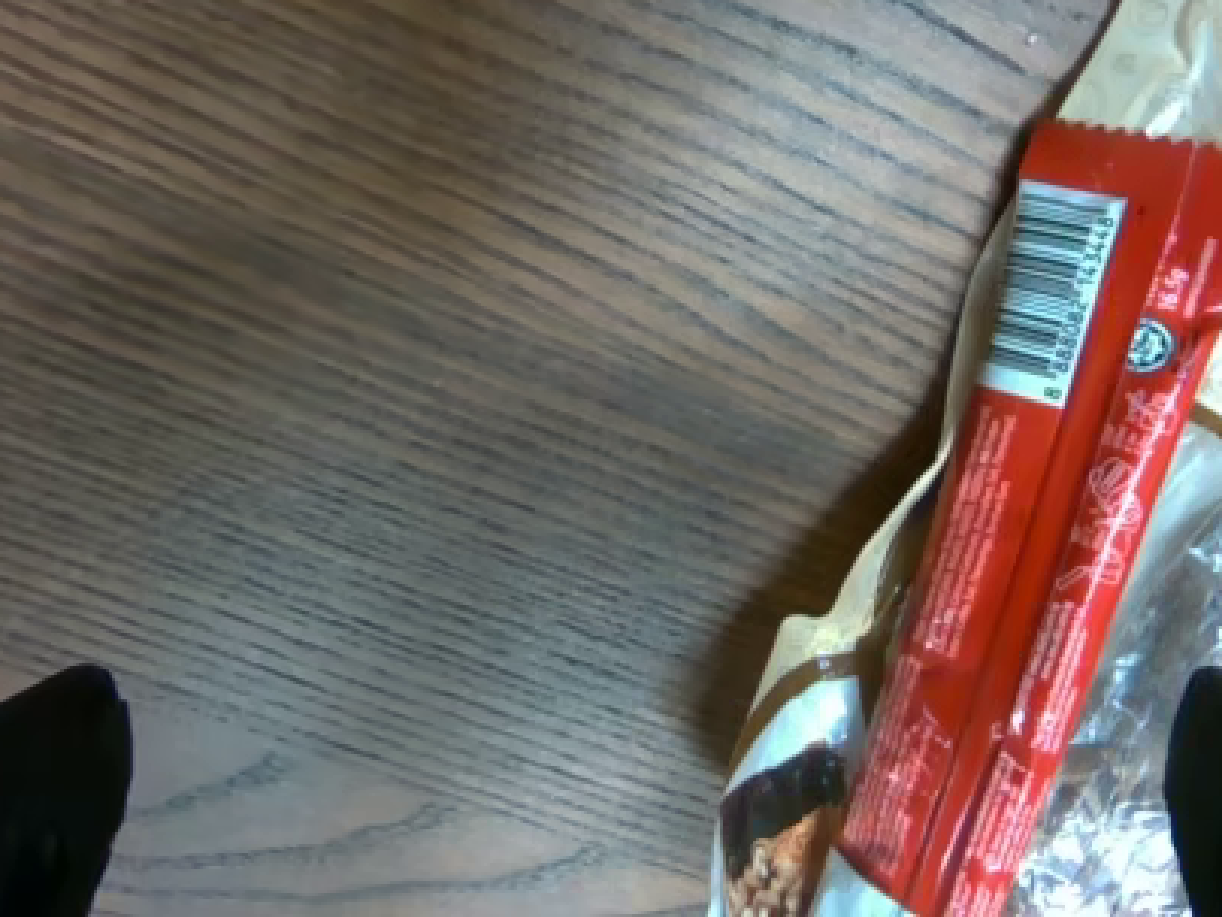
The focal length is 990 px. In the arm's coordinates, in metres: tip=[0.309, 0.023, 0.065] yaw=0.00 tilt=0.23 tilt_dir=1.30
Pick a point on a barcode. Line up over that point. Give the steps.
Barcode: pixel (1066, 219)
Spot straight below the gripper: (603, 469)
Offset right in the picture ≈ 0.070 m
Offset up in the picture ≈ 0.044 m
Picture right, in the arm's axes = (cos(yaw), sin(yaw)) = (cos(0.00), sin(0.00)) = (1.000, 0.000)
Picture up, in the arm's axes = (-sin(yaw), cos(yaw)) = (0.000, 1.000)
Move = offset right · picture right + offset up · picture up = 0.070 · (1.000, 0.000) + 0.044 · (0.000, 1.000) = (0.070, 0.044) m
Target = tip + move = (0.309, 0.023) + (0.070, 0.044) = (0.379, 0.067) m
Distance to move = √(0.070² + 0.044²) = 0.083 m
Lined up before moving (within 0.02 m)? 0.083 ≥ 0.02, so no
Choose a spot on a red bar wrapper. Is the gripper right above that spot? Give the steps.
Red bar wrapper: pixel (1111, 307)
Spot straight below the gripper: (603, 469)
Offset right in the picture ≈ 0.074 m
Offset up in the picture ≈ 0.032 m
Picture right, in the arm's axes = (cos(yaw), sin(yaw)) = (cos(0.00), sin(0.00)) = (1.000, 0.000)
Picture up, in the arm's axes = (-sin(yaw), cos(yaw)) = (0.000, 1.000)
Move = offset right · picture right + offset up · picture up = 0.074 · (1.000, 0.000) + 0.032 · (0.000, 1.000) = (0.074, 0.032) m
Target = tip + move = (0.309, 0.023) + (0.074, 0.032) = (0.383, 0.055) m
Distance to move = √(0.074² + 0.032²) = 0.081 m
Lined up (within 0.02 m)? 0.081 ≥ 0.02, so no
